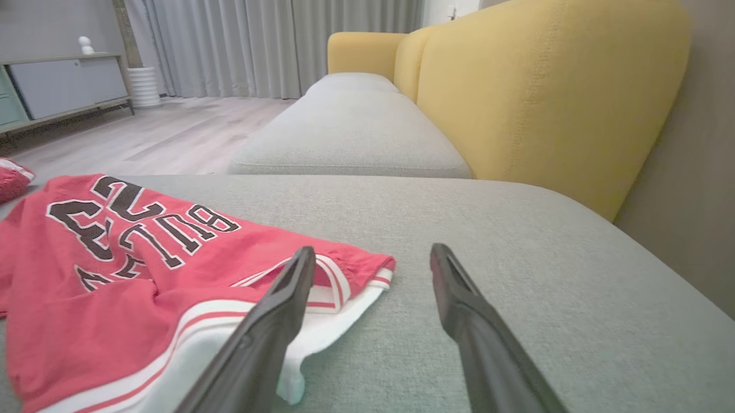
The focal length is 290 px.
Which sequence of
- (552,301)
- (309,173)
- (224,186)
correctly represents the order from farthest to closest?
(309,173) → (224,186) → (552,301)

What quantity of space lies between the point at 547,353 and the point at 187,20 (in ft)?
13.96

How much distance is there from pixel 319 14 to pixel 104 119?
231.2 centimetres

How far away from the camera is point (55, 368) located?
14.4cm

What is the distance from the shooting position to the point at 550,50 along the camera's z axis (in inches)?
19.85

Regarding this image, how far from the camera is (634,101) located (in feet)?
1.69

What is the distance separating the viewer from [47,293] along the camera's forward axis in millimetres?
183

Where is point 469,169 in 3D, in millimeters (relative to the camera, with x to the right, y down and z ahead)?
(236, -86, 677)

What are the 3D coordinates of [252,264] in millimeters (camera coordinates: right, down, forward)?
(-90, 46, 224)

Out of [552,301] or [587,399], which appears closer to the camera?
[587,399]

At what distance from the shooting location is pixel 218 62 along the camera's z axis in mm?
3429

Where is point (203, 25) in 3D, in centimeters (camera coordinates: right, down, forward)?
(-179.9, -198.3, 326.6)

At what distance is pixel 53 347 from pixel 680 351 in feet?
1.37

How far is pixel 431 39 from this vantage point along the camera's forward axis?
134.3cm

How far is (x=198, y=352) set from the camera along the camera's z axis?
0.12m

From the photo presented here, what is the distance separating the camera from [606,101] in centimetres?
51.5

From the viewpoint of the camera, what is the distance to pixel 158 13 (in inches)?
125.03

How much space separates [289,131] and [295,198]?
0.43 meters

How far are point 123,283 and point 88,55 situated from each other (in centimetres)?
294.6

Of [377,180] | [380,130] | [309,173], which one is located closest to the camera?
[377,180]

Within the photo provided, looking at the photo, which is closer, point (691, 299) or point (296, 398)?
point (296, 398)

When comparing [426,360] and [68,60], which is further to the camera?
[68,60]

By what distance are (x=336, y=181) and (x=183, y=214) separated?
21.2cm
